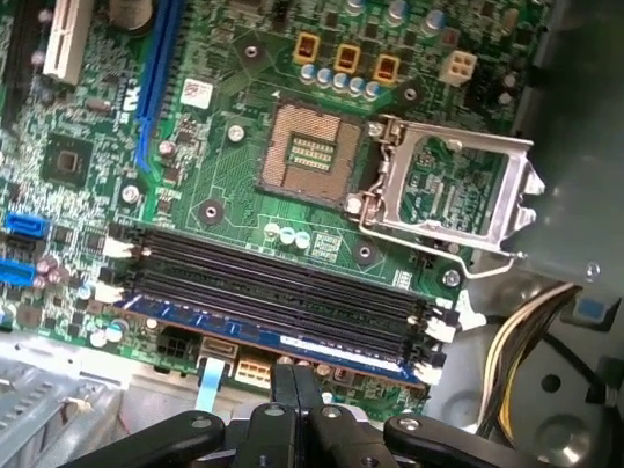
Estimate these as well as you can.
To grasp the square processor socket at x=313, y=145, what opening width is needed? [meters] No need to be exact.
0.04
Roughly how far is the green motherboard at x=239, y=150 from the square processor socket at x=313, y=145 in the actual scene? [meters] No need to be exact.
0.03
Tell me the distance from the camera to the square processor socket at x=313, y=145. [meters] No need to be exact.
0.21
